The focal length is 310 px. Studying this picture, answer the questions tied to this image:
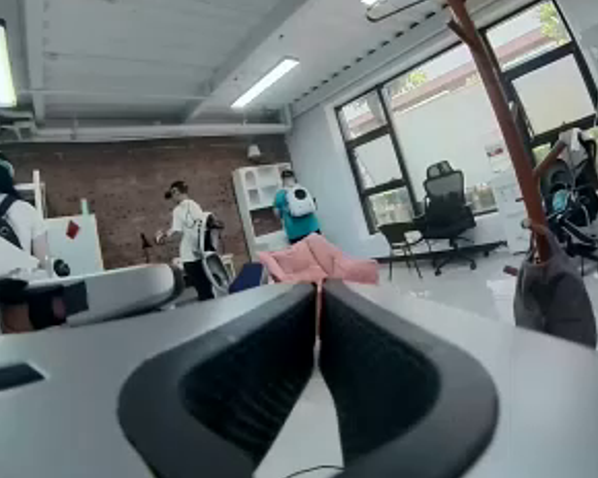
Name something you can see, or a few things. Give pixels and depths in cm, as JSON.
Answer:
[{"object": "coat stand", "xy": [489, 73], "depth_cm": 49.6}]

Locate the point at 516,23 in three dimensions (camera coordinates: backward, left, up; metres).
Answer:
(-2.596, -2.655, 2.402)

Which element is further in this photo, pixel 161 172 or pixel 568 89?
pixel 161 172

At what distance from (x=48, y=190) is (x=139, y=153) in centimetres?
133.1

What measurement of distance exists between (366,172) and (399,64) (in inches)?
70.72

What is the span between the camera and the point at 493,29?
2.820m

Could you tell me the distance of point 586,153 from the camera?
197.0 cm

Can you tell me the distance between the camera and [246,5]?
225.6 cm

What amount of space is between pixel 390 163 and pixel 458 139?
113.9 centimetres

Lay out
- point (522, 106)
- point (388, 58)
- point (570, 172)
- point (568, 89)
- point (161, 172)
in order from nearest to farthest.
point (570, 172), point (568, 89), point (522, 106), point (388, 58), point (161, 172)

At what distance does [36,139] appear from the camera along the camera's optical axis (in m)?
3.081

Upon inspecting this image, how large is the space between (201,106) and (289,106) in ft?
6.367

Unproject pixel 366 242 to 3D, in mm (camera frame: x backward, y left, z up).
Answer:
(-4961, -1047, -72)

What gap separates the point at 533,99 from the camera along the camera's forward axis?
2835 millimetres

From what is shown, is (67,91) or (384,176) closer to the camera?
(67,91)

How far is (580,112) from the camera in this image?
250.3 cm

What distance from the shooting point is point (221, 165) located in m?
4.906

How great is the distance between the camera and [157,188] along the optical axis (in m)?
4.333
